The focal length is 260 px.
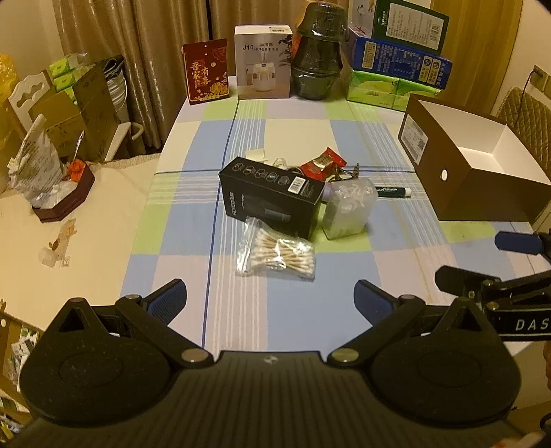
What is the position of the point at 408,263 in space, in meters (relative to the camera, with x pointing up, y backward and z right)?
(-0.059, -0.317, 0.191)

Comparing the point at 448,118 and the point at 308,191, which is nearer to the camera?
the point at 308,191

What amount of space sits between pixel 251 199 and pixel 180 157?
0.718 ft

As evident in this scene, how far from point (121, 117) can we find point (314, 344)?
1.506 metres

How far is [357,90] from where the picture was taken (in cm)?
57.2

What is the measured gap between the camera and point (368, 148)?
47.9cm

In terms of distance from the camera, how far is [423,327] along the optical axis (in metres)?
0.077

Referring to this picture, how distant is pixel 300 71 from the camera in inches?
20.91

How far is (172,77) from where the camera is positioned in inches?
52.85

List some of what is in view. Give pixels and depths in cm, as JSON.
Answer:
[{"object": "black product box", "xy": [272, 198], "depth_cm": 30.1}, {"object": "humidifier box", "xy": [263, 62], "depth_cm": 51.6}, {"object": "checked tablecloth", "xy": [300, 128], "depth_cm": 51.4}, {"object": "dark jar", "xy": [320, 52], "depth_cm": 49.4}, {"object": "red snack packet", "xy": [322, 164], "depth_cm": 41.2}, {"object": "red card", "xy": [206, 71], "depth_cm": 51.2}]

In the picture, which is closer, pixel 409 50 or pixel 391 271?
pixel 391 271

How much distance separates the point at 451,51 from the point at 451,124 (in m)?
0.447

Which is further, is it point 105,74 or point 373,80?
point 105,74

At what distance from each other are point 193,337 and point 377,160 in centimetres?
43.1

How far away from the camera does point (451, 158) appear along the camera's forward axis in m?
0.316

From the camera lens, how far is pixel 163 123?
1507 mm

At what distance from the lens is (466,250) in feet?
1.066

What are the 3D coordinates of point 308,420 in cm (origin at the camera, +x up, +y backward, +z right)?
(-4.0, -3.9, 0.8)
